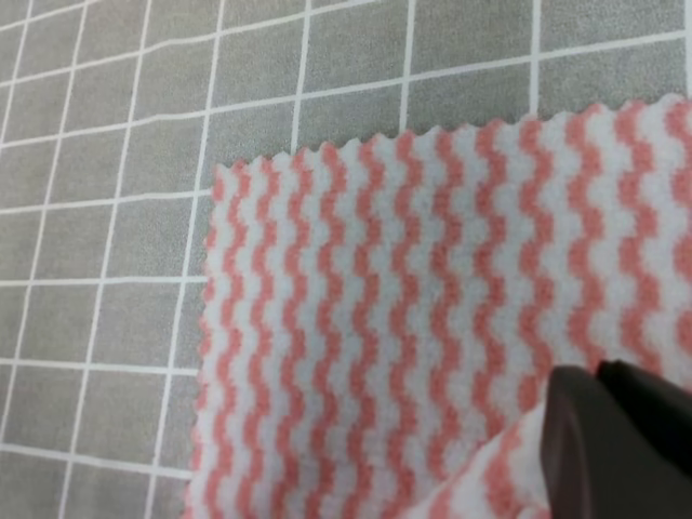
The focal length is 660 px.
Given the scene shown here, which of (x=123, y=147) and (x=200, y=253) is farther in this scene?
(x=123, y=147)

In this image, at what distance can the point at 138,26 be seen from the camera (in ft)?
1.095

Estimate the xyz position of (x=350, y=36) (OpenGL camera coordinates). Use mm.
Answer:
(7, 99, -270)

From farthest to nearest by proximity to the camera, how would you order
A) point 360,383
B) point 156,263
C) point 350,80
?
point 156,263, point 350,80, point 360,383

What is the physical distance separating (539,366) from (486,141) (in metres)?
0.080

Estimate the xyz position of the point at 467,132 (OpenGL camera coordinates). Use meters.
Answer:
(0.047, 0.052, -0.234)

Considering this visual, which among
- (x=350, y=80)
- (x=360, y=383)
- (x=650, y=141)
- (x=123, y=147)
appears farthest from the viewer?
(x=123, y=147)

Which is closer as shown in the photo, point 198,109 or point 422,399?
point 422,399

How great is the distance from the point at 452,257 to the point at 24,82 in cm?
27.6

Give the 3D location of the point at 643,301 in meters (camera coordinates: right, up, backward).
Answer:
(0.091, -0.007, -0.195)

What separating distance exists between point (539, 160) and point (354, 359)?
0.092m

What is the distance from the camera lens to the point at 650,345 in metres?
0.191

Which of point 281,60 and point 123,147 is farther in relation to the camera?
point 123,147

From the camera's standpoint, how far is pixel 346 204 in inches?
9.86

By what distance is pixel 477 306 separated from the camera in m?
0.217

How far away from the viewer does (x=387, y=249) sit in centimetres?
23.8

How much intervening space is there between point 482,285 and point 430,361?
0.100 ft

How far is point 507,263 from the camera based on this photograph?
216 mm

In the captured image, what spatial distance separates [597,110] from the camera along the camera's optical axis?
0.215 m

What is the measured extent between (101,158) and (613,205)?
0.775 ft

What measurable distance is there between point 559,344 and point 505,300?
2.2cm

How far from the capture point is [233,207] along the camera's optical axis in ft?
0.907

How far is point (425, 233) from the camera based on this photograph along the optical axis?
23.2 cm
